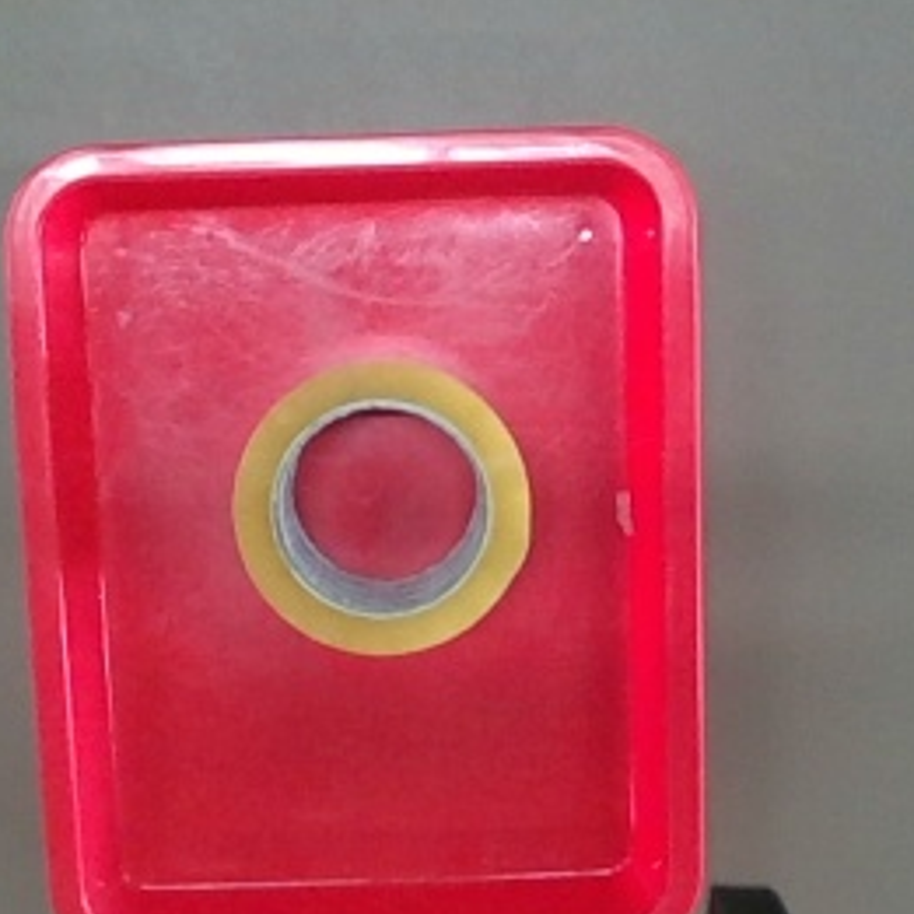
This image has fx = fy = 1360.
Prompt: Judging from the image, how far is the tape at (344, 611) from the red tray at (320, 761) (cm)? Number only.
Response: 9.3

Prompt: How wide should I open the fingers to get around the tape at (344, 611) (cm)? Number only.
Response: 11.1

